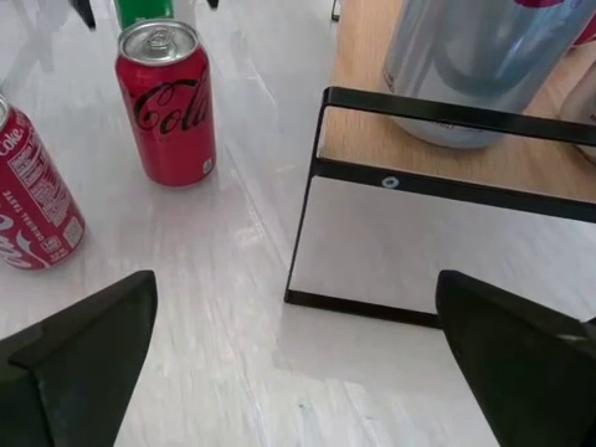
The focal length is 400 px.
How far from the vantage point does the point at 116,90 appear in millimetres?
412

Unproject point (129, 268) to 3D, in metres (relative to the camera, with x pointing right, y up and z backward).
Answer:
(-0.129, -0.035, -0.296)

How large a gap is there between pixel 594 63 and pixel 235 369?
25.6cm

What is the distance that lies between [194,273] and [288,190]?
0.112 metres

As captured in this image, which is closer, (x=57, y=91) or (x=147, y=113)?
(x=147, y=113)

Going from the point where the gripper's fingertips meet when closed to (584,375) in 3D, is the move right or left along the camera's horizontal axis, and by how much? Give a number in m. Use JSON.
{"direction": "right", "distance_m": 0.045}

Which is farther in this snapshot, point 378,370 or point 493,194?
point 378,370

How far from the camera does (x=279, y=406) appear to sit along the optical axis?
0.255 meters

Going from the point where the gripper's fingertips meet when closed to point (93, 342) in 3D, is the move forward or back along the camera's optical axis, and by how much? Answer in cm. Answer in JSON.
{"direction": "back", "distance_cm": 3.8}

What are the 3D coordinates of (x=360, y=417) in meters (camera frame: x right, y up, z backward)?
(0.039, -0.123, -0.257)

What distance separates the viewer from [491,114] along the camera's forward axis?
15.8cm

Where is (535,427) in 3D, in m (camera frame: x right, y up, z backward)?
(0.045, -0.039, -0.080)

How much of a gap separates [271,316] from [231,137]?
0.611ft

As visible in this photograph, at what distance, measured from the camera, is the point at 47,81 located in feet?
1.345

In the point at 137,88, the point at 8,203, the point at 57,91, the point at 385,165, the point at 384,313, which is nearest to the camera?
the point at 385,165

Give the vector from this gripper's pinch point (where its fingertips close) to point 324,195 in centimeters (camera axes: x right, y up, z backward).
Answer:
(1.1, 3.2, -8.8)

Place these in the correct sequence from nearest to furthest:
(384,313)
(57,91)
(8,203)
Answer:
1. (8,203)
2. (384,313)
3. (57,91)

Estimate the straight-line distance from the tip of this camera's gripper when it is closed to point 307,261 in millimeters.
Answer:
143

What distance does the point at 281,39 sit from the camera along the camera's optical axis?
0.493m

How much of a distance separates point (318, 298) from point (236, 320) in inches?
2.38

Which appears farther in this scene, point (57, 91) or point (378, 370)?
point (57, 91)

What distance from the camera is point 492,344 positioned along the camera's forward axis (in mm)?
91

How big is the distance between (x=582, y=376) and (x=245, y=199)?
296mm

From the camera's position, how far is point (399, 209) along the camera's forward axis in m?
0.201

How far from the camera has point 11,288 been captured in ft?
0.909

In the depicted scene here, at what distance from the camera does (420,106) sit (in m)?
0.159

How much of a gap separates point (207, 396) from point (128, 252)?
0.416 feet
